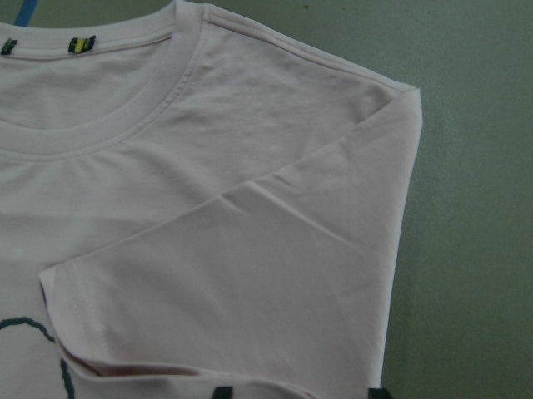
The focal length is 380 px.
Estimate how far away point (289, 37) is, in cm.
23.1
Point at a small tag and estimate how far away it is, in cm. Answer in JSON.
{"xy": [80, 45], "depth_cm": 24.2}
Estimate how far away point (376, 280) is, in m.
0.18
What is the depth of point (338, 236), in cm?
18.8
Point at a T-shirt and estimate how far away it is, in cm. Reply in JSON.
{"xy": [206, 168], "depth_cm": 20.8}
